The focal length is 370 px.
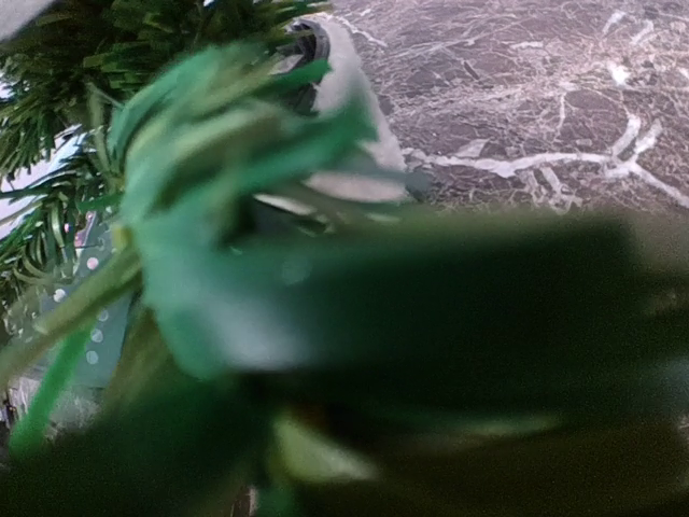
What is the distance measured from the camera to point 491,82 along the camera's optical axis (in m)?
0.140

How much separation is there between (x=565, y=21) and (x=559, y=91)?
0.053 m

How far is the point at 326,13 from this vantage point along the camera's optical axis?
258mm

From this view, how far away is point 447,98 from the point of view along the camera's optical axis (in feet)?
0.491

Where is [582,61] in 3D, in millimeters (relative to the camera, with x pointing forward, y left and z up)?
(117, -106, 84)

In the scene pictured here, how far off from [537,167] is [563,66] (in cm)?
5.7

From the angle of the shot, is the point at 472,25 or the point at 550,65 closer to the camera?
the point at 550,65

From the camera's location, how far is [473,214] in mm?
121

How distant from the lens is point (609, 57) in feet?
0.360

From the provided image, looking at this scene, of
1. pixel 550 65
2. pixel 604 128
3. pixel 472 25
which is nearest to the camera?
pixel 604 128

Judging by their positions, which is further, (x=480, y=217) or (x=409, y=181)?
(x=409, y=181)

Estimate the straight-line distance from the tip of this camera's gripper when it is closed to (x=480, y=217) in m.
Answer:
0.087

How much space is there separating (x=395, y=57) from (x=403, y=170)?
0.084 m

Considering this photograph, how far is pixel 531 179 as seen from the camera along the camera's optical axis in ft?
0.374

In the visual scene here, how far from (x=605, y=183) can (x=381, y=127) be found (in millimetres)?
102

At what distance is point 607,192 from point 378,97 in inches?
4.74

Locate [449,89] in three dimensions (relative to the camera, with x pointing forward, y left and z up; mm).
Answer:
(152, -53, 77)

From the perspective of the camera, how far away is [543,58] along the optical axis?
5.08 inches

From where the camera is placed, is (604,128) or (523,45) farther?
(523,45)

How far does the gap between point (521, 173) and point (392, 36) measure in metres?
0.133

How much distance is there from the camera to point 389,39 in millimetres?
194

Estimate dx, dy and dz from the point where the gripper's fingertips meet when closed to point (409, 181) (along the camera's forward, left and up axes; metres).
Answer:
(0.050, -0.030, 0.083)

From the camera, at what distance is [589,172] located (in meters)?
0.102

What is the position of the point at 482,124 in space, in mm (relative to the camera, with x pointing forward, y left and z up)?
(134, -60, 54)

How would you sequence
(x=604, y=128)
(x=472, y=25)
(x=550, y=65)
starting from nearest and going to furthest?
(x=604, y=128), (x=550, y=65), (x=472, y=25)
